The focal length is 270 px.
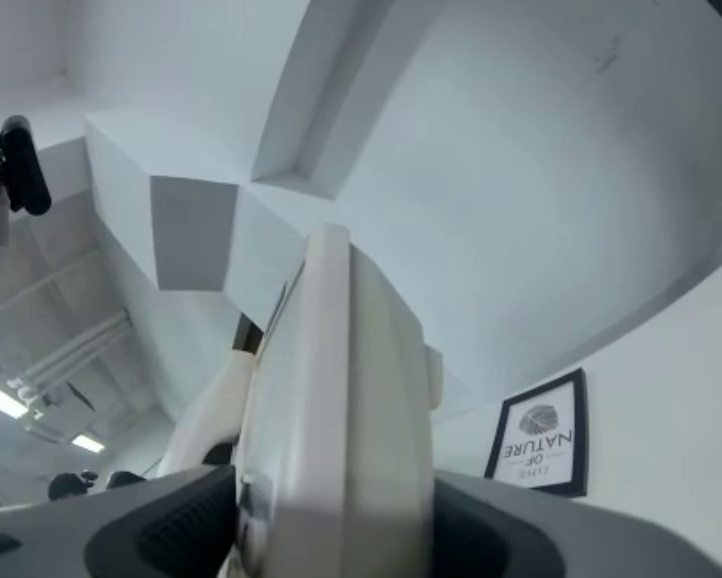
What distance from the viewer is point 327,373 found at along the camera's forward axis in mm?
67

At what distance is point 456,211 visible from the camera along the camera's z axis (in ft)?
1.837

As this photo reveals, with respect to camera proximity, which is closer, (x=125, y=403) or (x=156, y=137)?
(x=156, y=137)

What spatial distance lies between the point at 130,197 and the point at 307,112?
19.38 inches

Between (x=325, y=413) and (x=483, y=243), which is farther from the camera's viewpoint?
(x=483, y=243)

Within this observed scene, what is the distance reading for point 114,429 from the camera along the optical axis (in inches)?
115.38

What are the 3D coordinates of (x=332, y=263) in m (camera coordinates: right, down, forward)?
(-0.009, -0.009, 0.092)

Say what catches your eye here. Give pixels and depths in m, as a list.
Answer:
- telephone [323, 525]: 0.043 m

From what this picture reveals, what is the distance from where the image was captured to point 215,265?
27.75 inches

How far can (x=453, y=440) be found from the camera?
48.0 cm

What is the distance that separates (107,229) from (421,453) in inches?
83.98

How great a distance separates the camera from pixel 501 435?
1.226 feet

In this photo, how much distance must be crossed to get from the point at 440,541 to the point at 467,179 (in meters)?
0.579

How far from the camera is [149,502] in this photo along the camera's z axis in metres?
0.038

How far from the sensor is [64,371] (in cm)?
146.4

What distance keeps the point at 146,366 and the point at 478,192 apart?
363.7 cm

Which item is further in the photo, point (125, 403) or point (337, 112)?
point (125, 403)

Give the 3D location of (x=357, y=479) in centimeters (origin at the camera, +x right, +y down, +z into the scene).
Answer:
(0.1, 4.5, 5.5)
